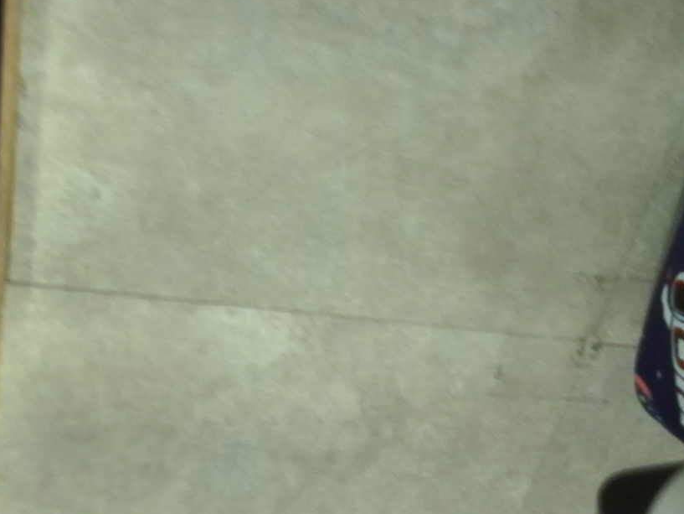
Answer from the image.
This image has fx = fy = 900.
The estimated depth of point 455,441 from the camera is 303 millimetres.
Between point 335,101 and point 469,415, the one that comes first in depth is point 335,101.
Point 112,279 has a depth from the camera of 256 millimetres.
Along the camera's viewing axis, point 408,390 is 288 millimetres out.
